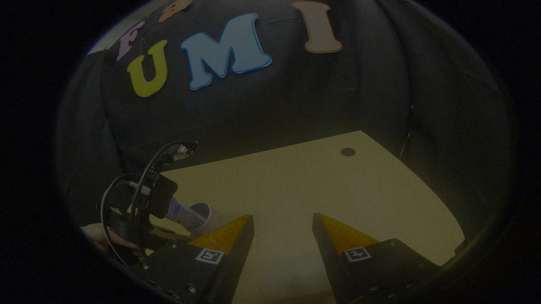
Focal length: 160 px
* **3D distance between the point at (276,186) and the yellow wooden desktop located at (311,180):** 10.6 cm
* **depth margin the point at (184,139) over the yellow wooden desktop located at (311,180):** 23.5 cm
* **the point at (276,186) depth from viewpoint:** 45.3 cm
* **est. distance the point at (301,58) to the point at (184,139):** 65.8 cm
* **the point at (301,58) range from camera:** 45.3 cm
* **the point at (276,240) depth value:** 28.9 cm
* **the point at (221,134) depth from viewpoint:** 65.6 cm
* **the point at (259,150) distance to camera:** 69.2 cm
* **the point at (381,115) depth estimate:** 53.0 cm
